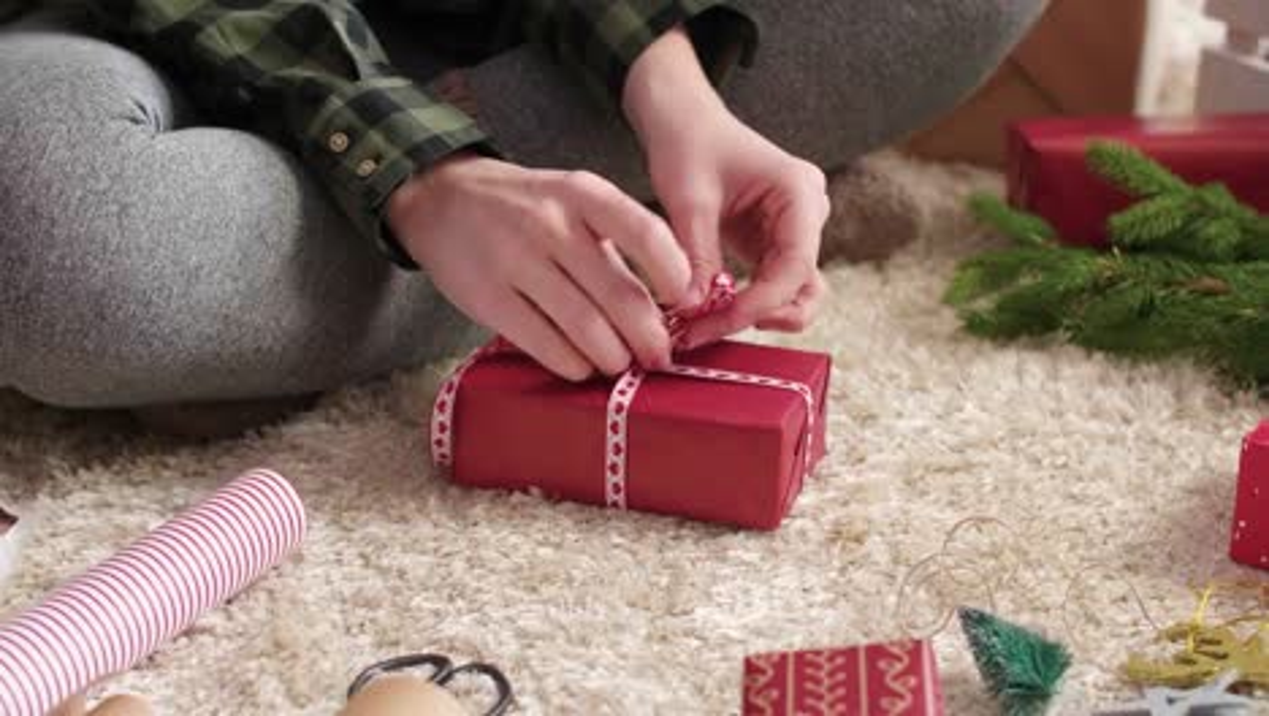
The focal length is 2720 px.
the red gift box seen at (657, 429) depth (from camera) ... 1.4 m.
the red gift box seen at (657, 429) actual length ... 0.2 m.
